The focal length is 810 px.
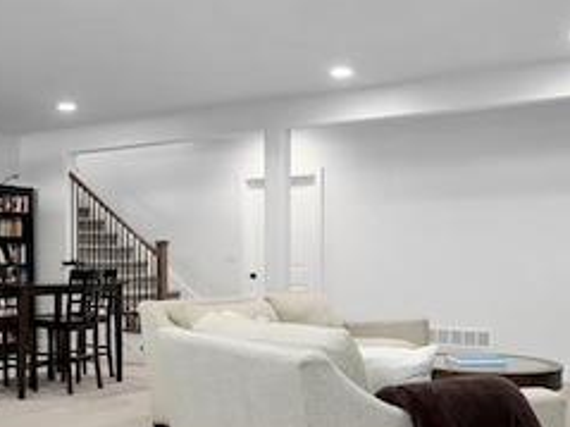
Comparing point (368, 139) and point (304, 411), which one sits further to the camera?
point (368, 139)

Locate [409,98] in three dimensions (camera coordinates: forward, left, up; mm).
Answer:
(7082, -1054, 995)

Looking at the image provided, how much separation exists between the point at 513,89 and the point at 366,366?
170 inches

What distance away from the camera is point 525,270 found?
7382 millimetres

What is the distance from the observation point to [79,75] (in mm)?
6571

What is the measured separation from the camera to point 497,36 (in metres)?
5.65

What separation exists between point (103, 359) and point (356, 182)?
325 cm

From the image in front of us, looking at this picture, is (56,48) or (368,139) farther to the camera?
(368,139)

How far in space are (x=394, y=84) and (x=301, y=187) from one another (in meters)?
1.98

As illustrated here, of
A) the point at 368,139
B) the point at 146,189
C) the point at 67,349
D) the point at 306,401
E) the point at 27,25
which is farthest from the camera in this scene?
the point at 146,189

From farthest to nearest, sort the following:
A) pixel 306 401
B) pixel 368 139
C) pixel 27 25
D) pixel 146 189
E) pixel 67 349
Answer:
pixel 146 189, pixel 368 139, pixel 67 349, pixel 27 25, pixel 306 401

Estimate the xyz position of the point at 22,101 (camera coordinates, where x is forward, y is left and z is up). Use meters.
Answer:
(7.62, 2.56, 1.09)

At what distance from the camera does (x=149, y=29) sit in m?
5.28

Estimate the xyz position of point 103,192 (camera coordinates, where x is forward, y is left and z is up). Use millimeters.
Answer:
(10352, 2383, 283)

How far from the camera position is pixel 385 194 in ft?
26.9

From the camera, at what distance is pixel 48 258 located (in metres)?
9.44

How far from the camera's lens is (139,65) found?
6.29 m

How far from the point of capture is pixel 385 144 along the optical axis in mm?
8223

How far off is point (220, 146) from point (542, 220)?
383cm

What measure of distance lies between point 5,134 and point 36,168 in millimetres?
570

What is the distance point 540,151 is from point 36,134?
572 centimetres

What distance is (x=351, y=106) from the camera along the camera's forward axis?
733 centimetres

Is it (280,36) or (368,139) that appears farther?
(368,139)
